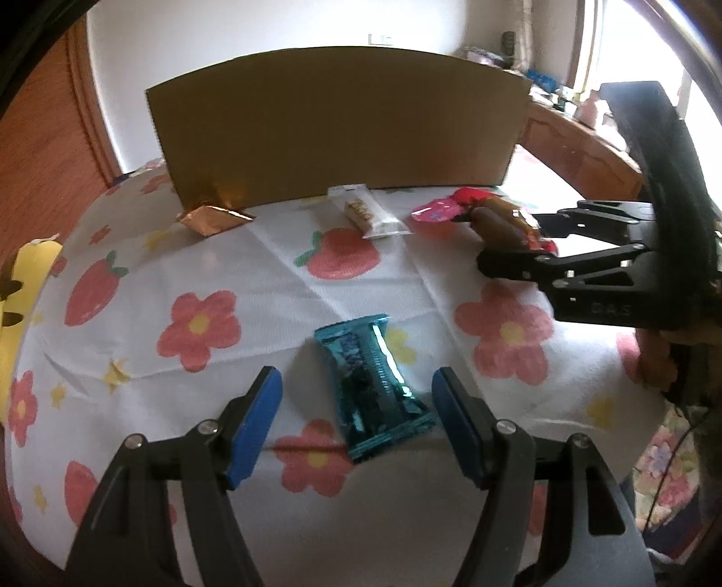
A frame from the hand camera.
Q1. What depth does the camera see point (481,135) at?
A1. 190 mm

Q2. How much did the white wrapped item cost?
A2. The photo doesn't show its price, so I can't tell.

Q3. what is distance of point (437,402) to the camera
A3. 104 mm

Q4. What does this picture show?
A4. Black gripper jaws are open around a shiny teal packet on a patterned tablecloth, with other small wrapped items, a second black gripper and a brown cardboard panel behind.

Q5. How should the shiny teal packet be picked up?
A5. Gently, by its sides, without crushing it.

